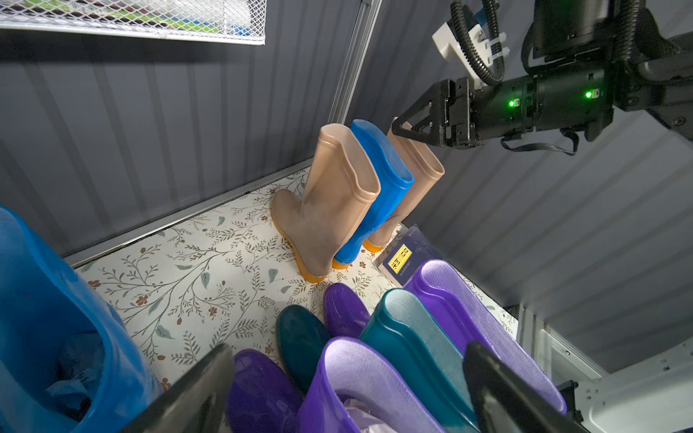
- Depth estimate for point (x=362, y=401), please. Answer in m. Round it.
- about 0.22 m
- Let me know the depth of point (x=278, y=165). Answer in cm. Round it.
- about 72 cm
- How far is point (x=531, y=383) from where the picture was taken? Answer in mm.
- about 216 mm
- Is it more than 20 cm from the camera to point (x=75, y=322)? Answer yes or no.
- yes
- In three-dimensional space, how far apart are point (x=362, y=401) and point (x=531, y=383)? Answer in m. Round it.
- about 0.15 m
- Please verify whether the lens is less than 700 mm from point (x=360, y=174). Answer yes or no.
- yes
